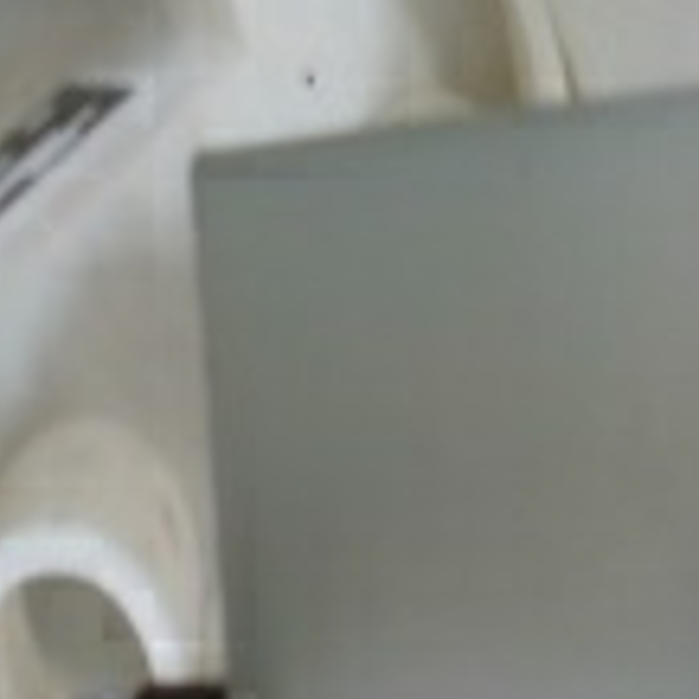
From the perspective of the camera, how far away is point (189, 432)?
15.4 cm

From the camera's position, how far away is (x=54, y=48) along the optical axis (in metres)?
0.072

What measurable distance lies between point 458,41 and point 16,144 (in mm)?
69

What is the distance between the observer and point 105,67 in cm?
9.0

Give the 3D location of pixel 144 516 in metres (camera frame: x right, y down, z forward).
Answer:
(-0.029, 0.013, 0.146)

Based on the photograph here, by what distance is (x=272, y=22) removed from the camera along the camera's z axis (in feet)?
0.462

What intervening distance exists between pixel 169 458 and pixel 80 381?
0.047ft

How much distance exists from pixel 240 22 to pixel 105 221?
0.084 ft

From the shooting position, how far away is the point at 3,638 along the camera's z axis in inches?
6.05

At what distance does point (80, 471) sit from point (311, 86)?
0.045m

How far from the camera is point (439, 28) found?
141 millimetres

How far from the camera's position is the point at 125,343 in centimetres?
15.1

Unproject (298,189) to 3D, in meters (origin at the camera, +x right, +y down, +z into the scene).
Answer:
(-0.003, -0.006, 0.067)

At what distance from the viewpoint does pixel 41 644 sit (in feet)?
0.523

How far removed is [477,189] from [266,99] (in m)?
0.081

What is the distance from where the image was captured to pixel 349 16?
141 mm

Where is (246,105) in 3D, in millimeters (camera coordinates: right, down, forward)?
(-15, -19, 144)
